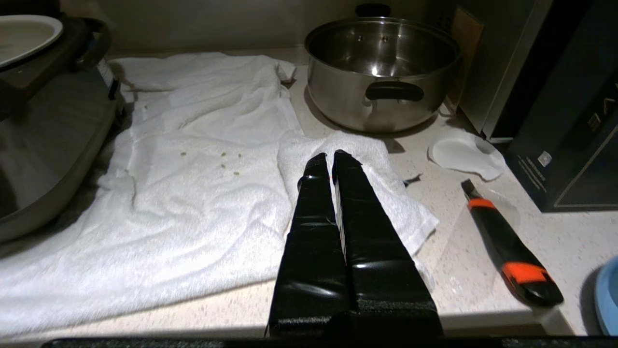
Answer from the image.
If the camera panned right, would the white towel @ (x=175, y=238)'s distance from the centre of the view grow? yes
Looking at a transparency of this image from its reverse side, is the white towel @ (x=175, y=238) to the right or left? right
